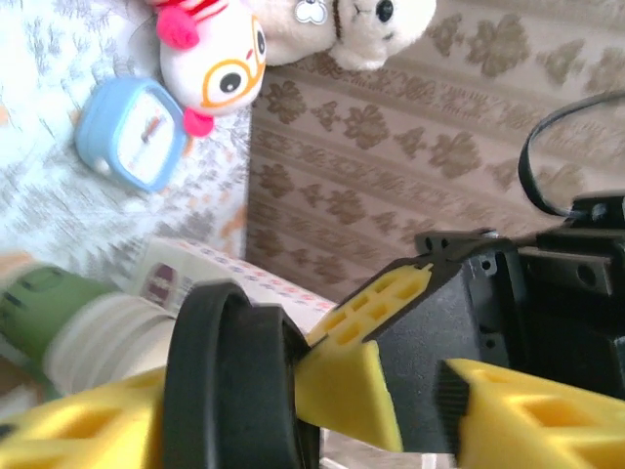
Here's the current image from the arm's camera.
The lid located at (229, 381): more than 10 centimeters from the lens or not? Reply YES or NO.
=> NO
How far away from the viewer does the point at (205, 41) sit (centimetres)?
=> approx. 33 centimeters
In three-dimensional space, how far apart are the lid located at (229, 381) and the point at (442, 157) (centimetres)?
=> approx. 52 centimeters
Can you tell how far the point at (442, 157) is from the camera (centimetres)?
=> approx. 54 centimeters
The point at (516, 301) closer than the point at (350, 25)? Reply YES or NO.
=> YES
In the actual world, the point at (80, 365) is how far from the point at (350, 25) (centimetres)?
=> approx. 41 centimeters
